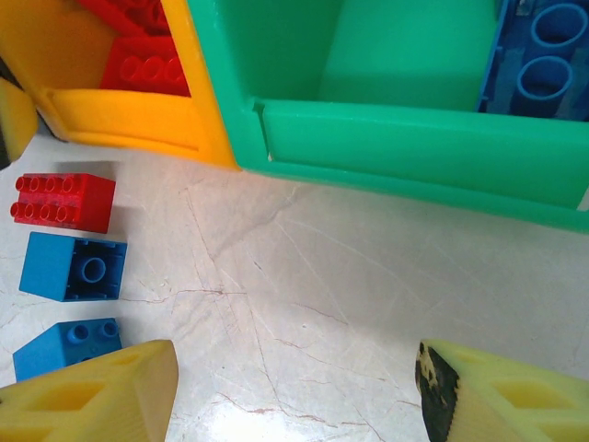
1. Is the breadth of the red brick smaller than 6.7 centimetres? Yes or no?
yes
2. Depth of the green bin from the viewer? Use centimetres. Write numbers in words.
ten centimetres
